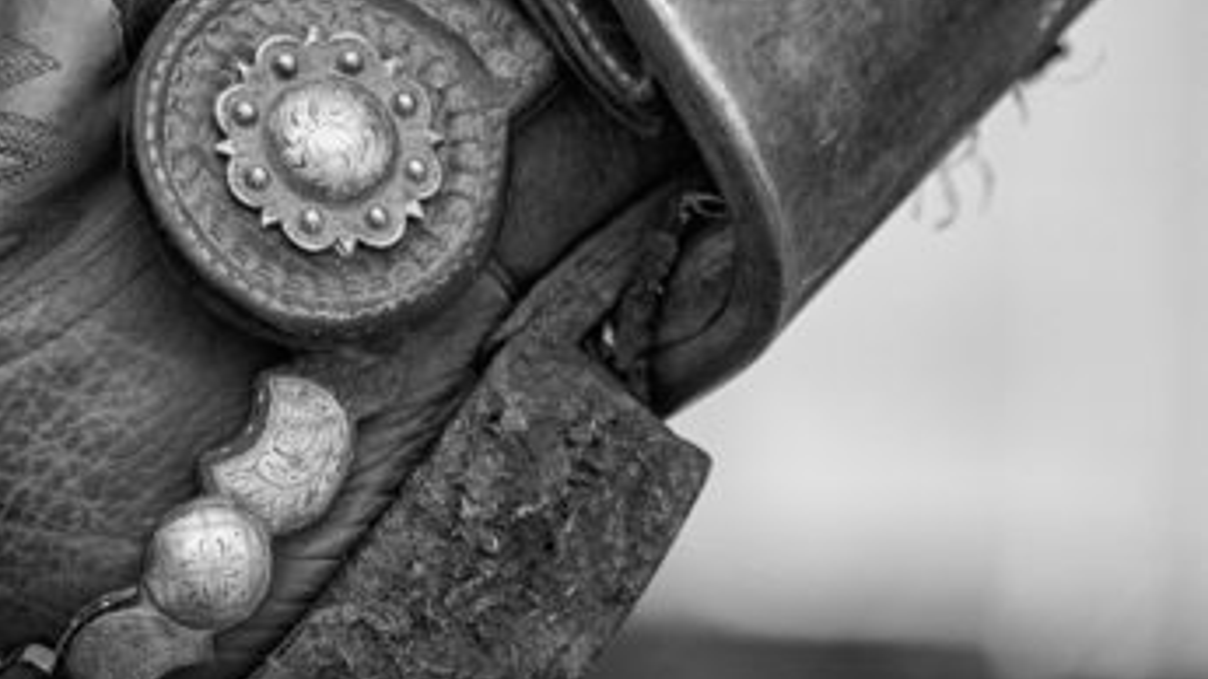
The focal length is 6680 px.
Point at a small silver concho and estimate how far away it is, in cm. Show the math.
Position in the image: (327, 141)
Endpoints: (253, 57), (407, 225)
Span in pixels = √((407 − 253)² + (225 − 57)²) = 228 px
True span ≈ 3.9 cm
Distance from the camera = focal length × true span ÷ span in pixels = 6680 × 3.9 ÷ 228 = 114.3 cm
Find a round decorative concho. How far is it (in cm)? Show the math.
Position in the image: (320, 152)
Endpoints: (162, 22), (467, 278)
Span in pixels = √((467 − 162)² + (278 − 22)²) = 398 px
True span ≈ 6.8 cm
Distance from the camera = focal length × true span ÷ span in pixels = 6680 × 6.8 ÷ 398 = 114.1 cm
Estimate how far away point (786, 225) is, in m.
1.169
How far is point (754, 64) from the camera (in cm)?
116.0
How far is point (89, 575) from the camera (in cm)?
116.1
